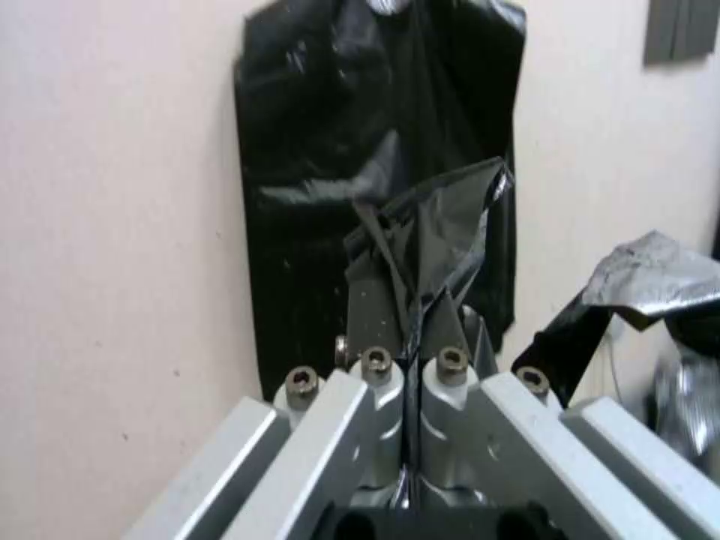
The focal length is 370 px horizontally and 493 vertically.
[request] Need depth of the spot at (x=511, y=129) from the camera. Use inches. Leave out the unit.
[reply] 15.5
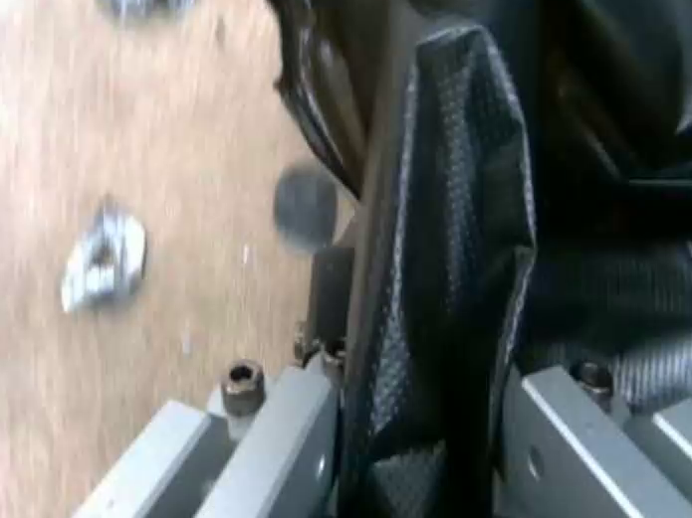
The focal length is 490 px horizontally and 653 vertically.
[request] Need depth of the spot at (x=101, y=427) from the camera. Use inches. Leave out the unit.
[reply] 13.1
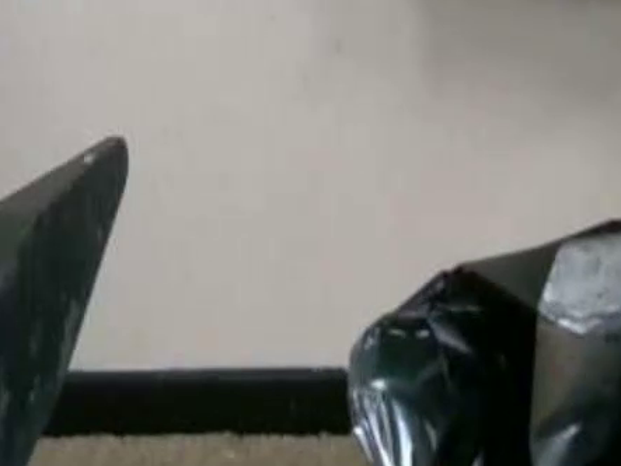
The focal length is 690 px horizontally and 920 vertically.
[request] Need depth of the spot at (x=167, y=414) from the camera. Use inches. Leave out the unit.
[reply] 26.3
